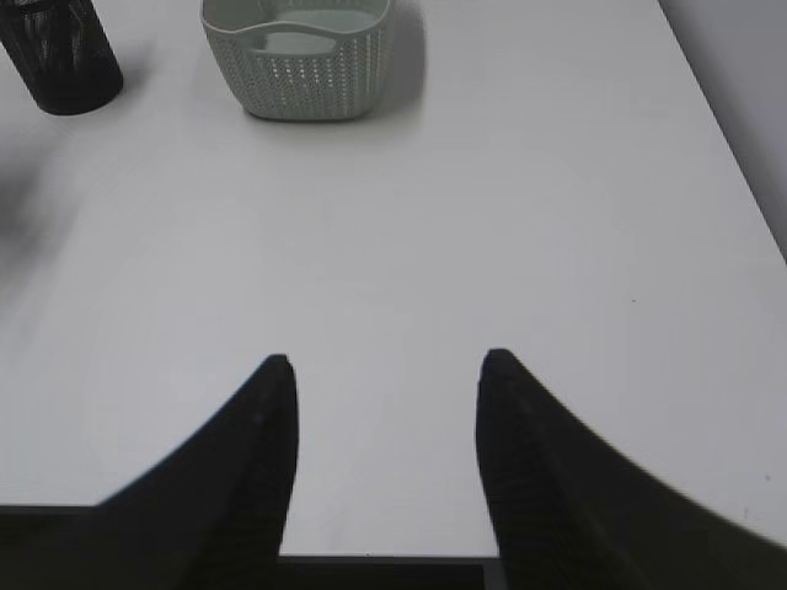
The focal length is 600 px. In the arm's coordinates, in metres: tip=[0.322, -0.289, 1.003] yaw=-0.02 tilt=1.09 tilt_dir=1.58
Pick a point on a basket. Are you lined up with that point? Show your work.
Basket: pixel (299, 60)
Spot straight below the gripper: below the image
Gap right in the image ≈ -0.068 m
Gap up in the image ≈ 0.354 m
Image right, in the arm's axes = (cos(yaw), sin(yaw)) = (cos(-0.02), sin(-0.02)) = (1.000, -0.020)
Image up, in the arm's axes = (-sin(yaw), cos(yaw)) = (0.020, 1.000)
Move = gap right × image right + gap up × image up = -0.068 × (1.000, -0.020) + 0.354 × (0.020, 1.000) = (-0.061, 0.355) m
Target = tip + move = (0.322, -0.289) + (-0.061, 0.355) = (0.261, 0.066) m
Distance to move = √((-0.061)² + 0.355²) = 0.360 m
Lined up (within 0.02 m)? 0.360 ≥ 0.02, so no
